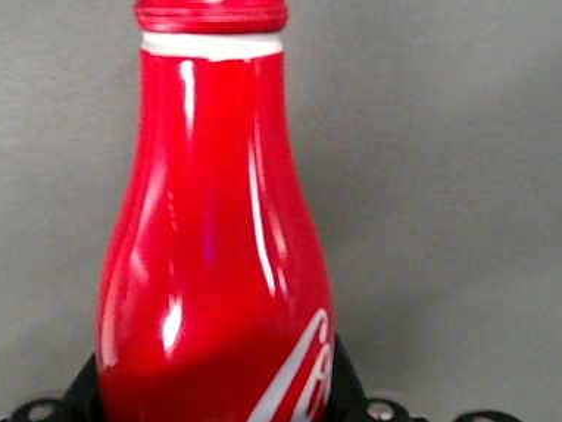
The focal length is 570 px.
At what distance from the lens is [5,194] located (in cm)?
17.4

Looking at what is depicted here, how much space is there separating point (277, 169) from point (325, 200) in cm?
7.7

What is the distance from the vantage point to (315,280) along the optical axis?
0.366 ft

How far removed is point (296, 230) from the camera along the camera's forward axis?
0.108m

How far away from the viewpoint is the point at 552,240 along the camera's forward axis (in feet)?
0.611

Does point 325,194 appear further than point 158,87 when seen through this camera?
Yes

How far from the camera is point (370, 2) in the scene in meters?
0.159

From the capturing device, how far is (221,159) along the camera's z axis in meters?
0.097

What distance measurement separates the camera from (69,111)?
166 mm

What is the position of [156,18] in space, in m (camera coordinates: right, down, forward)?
(-0.021, -0.033, 0.093)

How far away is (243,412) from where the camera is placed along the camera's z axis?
10.6 cm

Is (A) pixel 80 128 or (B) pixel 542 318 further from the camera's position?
(B) pixel 542 318

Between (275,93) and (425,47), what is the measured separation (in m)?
0.081

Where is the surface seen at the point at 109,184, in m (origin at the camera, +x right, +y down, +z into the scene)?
(-0.053, -0.008, 0.174)

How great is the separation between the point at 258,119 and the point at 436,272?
11.1 centimetres

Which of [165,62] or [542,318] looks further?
[542,318]

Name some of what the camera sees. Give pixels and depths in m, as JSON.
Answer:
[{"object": "bottle", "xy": [214, 268], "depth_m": 0.099}]
